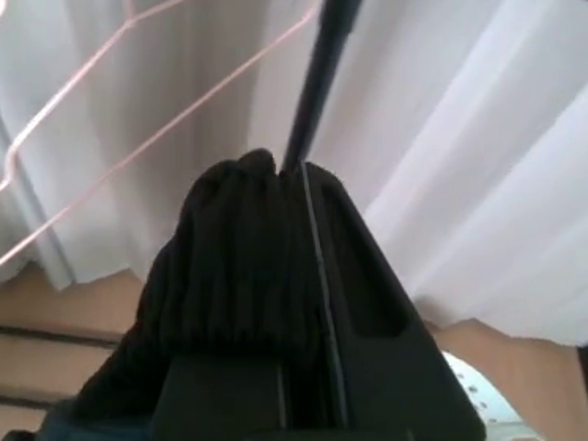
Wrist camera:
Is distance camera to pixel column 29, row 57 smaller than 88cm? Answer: yes
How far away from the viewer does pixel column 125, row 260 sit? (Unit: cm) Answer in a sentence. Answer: The camera is separated from pixel column 125, row 260 by 125cm.
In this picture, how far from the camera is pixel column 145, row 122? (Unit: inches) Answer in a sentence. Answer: Pixel column 145, row 122 is at a depth of 30in.
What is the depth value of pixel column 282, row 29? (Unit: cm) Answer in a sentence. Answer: Seen from the camera, pixel column 282, row 29 lies at a depth of 60cm.
